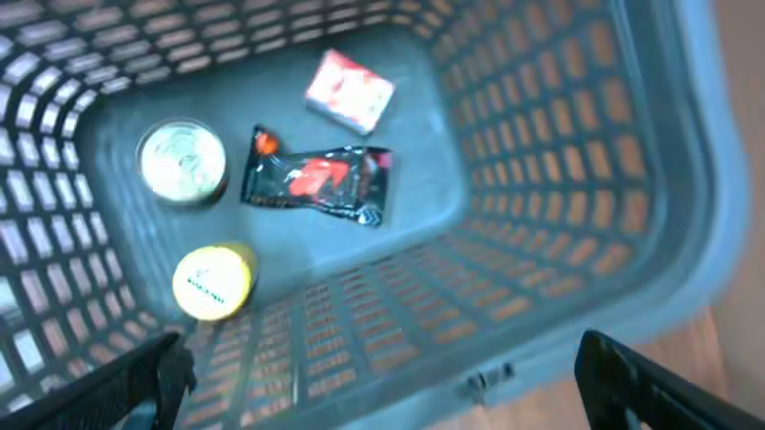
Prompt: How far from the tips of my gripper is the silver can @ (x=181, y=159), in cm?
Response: 32.5

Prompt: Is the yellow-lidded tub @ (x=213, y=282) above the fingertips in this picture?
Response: yes

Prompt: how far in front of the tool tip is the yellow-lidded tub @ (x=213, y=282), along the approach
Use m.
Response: 0.178

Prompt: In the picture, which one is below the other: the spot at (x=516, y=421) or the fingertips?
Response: the spot at (x=516, y=421)

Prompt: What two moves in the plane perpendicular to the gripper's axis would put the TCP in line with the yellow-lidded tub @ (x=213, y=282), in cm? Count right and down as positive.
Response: (-13.3, 10.8)

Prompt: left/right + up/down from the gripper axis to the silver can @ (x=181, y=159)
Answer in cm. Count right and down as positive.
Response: (-18.3, 3.6)

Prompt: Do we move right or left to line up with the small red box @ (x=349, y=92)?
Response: left

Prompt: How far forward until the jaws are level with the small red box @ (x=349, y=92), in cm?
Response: 31.9

